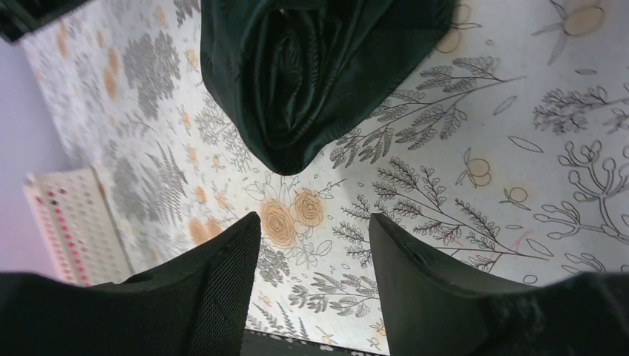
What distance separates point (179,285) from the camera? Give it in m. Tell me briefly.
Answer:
The camera sees point (179,285) at a depth of 0.068 m.
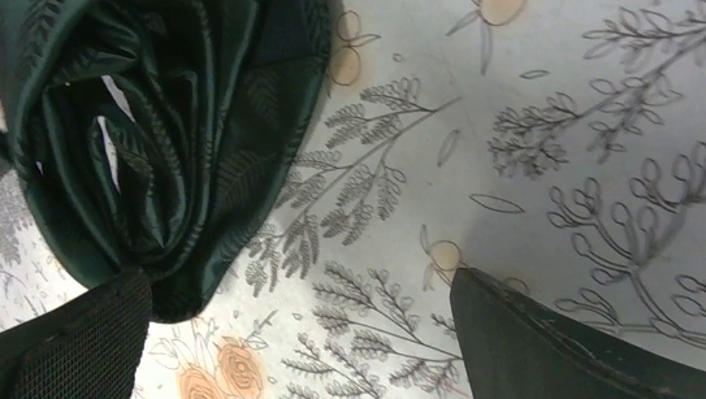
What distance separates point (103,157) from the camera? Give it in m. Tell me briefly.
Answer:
The camera sees point (103,157) at a depth of 0.181 m.
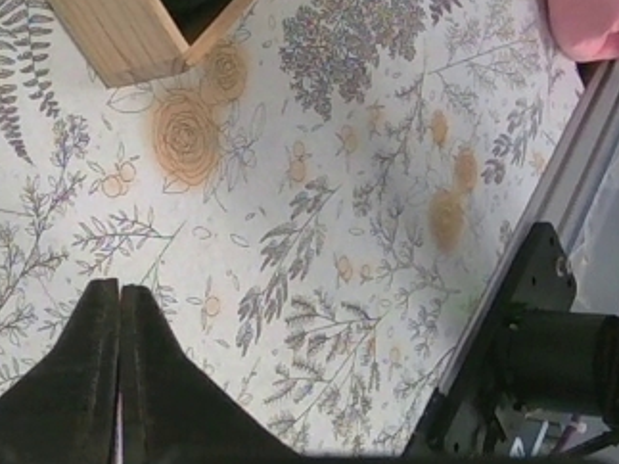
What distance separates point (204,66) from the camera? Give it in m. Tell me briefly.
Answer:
The camera sees point (204,66) at a depth of 0.373 m.
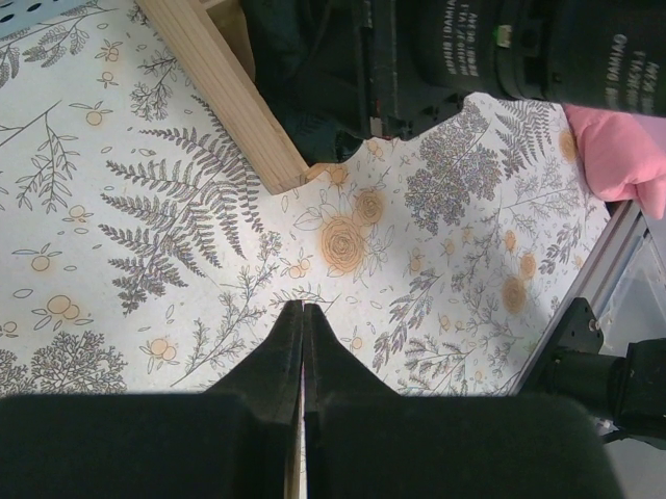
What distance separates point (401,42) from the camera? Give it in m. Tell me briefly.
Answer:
The camera sees point (401,42) at a depth of 0.182 m.
